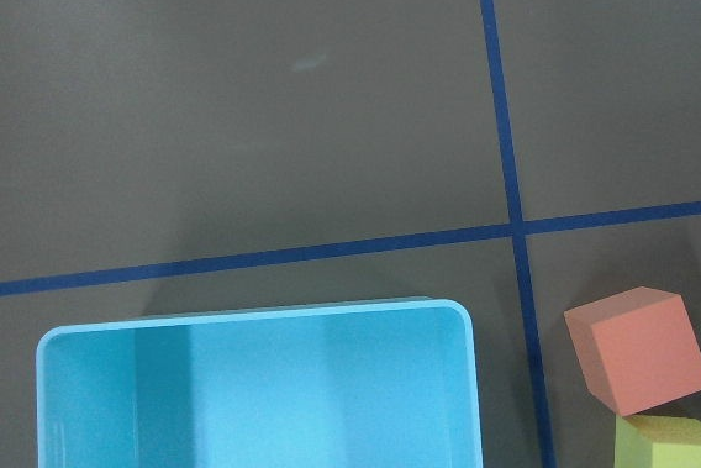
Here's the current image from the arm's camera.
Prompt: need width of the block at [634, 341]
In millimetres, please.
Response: 79 mm

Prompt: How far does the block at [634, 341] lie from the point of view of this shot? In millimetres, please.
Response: 364 mm

